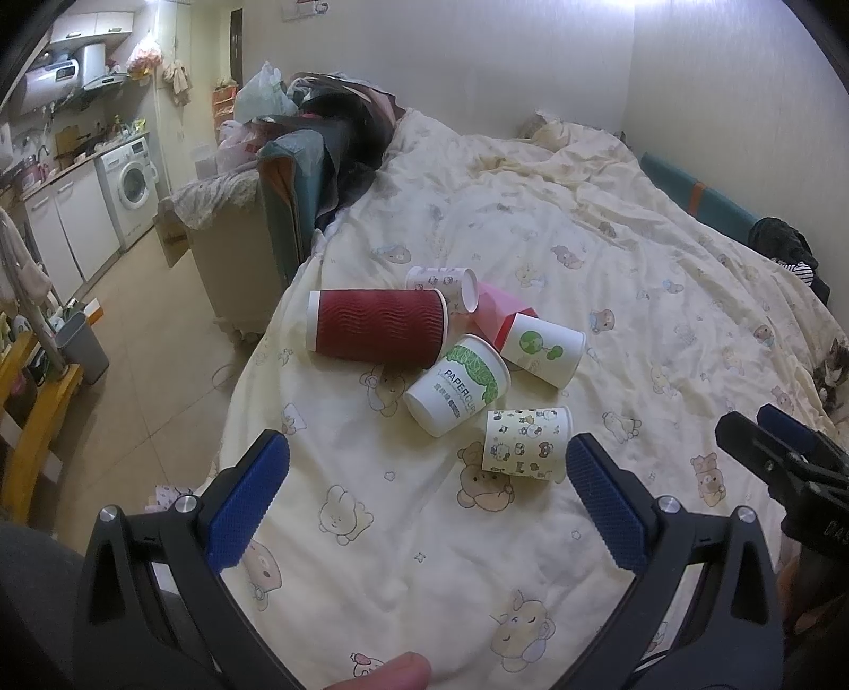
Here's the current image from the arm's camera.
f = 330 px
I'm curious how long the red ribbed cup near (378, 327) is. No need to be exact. 131 mm
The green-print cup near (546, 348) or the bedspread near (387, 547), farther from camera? the green-print cup
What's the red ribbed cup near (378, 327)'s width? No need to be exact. 71 mm
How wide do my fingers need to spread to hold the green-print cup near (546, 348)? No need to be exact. 58 mm
